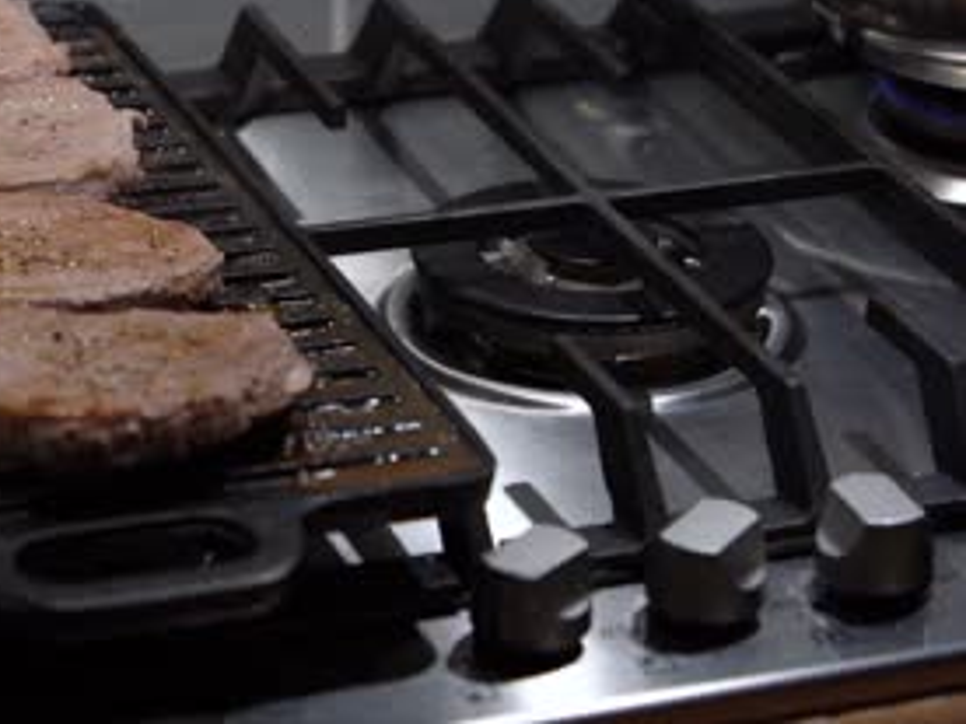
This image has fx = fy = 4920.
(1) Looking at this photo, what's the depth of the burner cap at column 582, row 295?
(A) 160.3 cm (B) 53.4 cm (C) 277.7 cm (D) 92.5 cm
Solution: (A) 160.3 cm
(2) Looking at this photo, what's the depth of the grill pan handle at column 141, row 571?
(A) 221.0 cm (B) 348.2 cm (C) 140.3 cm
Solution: (C) 140.3 cm
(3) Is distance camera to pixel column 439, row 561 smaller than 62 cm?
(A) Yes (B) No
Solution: (B) No
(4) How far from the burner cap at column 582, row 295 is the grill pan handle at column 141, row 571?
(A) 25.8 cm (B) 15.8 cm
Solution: (A) 25.8 cm
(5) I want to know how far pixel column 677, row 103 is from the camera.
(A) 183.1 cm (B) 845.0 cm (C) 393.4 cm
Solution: (A) 183.1 cm
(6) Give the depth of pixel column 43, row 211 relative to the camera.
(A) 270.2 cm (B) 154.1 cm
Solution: (B) 154.1 cm
